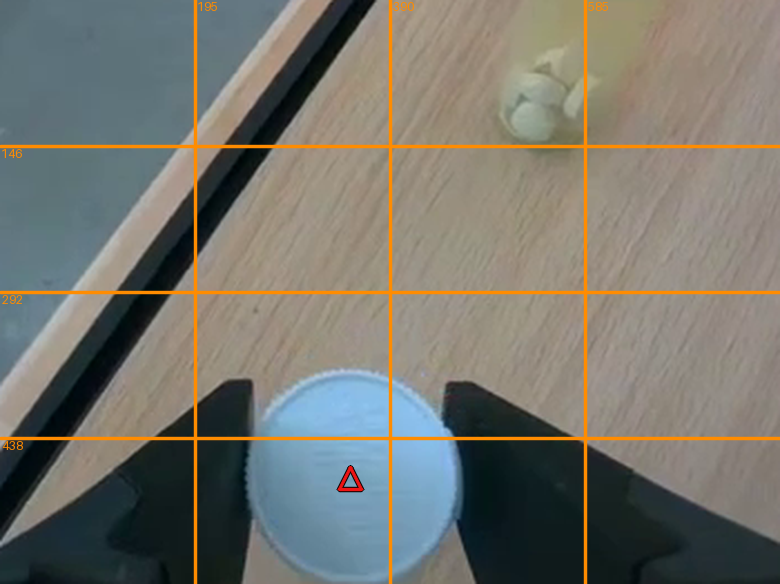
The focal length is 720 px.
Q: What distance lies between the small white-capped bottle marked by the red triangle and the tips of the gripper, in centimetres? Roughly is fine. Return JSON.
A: {"estimate_cm": 2}
